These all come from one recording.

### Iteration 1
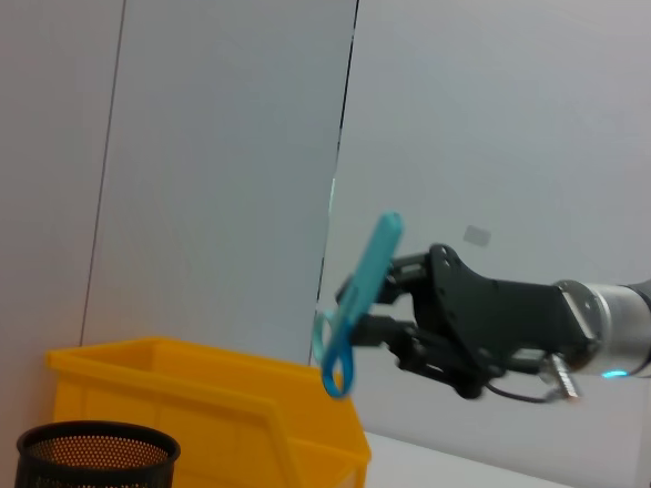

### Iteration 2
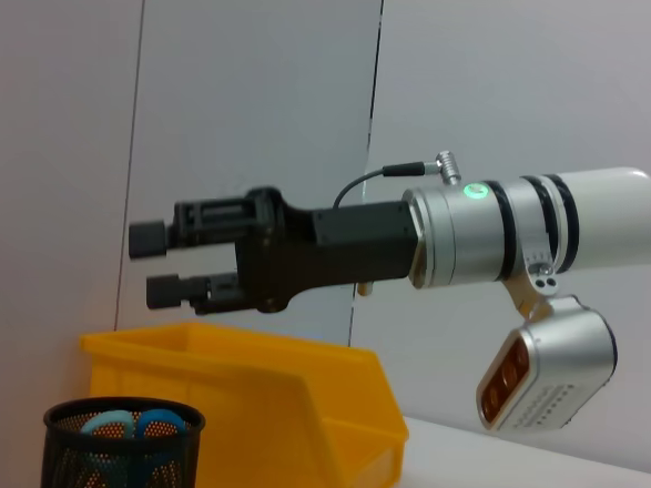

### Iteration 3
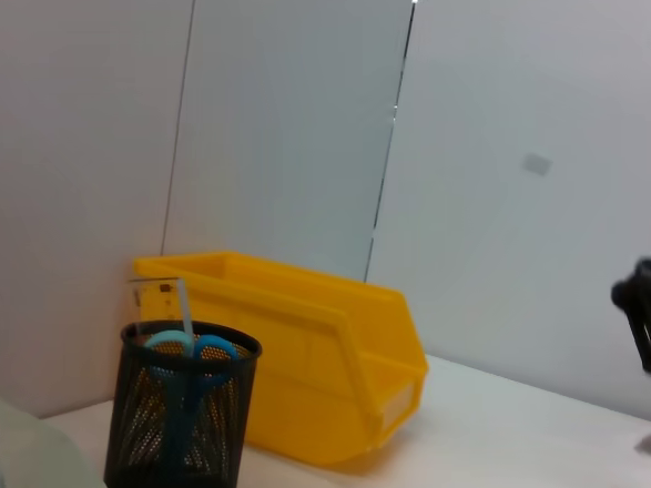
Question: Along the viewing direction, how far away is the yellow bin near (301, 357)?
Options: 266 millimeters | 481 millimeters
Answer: 481 millimeters

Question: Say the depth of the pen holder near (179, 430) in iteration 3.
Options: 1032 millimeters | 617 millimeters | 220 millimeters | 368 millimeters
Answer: 368 millimeters

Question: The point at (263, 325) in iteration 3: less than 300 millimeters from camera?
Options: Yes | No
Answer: No

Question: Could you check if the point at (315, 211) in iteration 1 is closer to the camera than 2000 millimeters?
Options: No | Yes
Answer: Yes

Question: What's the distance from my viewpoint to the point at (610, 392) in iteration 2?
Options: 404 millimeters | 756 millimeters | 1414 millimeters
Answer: 756 millimeters

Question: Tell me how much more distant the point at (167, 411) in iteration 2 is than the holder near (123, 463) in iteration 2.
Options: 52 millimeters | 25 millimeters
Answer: 52 millimeters

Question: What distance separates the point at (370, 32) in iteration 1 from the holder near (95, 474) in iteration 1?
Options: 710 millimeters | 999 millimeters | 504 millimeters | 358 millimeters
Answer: 710 millimeters

